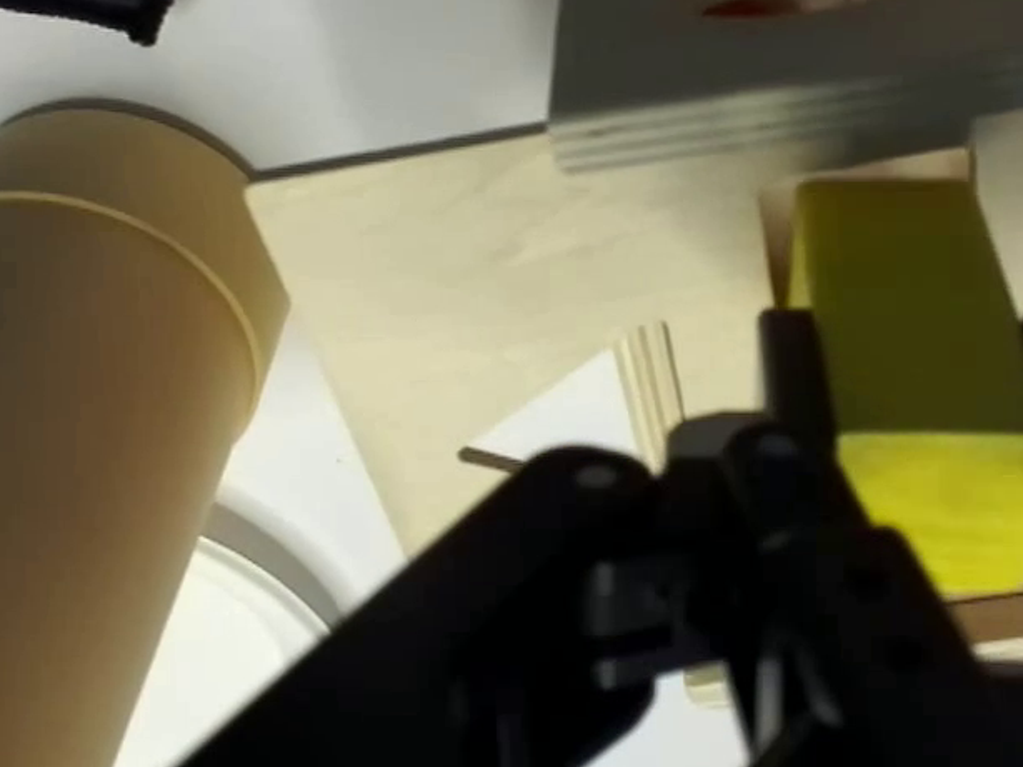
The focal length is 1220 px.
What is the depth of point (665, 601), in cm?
11.9
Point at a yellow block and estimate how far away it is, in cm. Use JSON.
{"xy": [938, 409], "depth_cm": 14.9}
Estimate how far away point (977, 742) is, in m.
0.077
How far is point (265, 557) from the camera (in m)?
0.416
